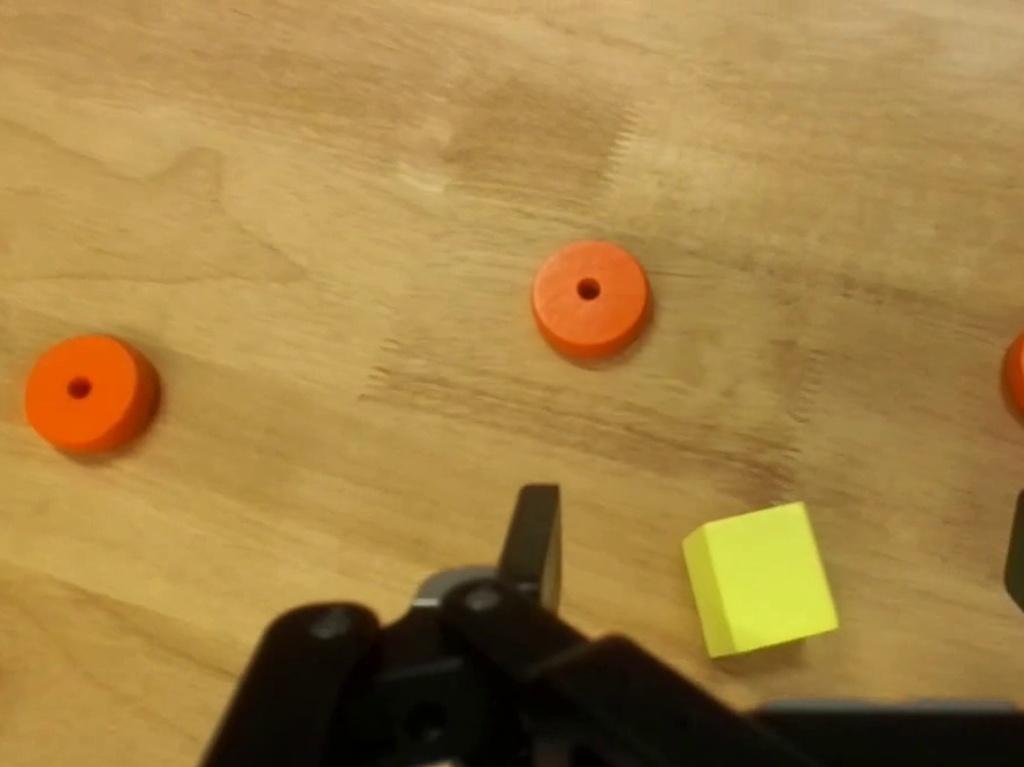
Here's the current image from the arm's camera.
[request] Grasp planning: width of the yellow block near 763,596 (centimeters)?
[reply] Approx. 3.6 centimeters
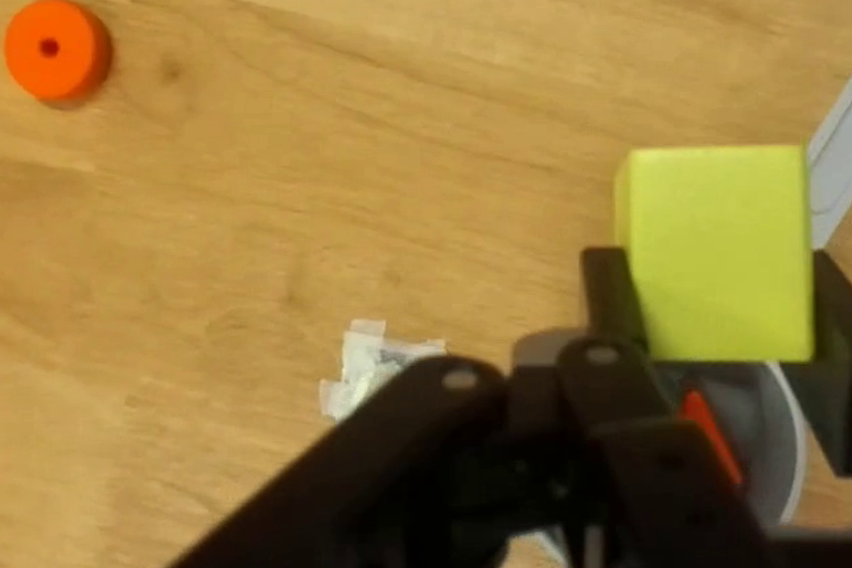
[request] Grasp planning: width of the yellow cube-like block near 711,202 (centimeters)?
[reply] Approx. 2.8 centimeters
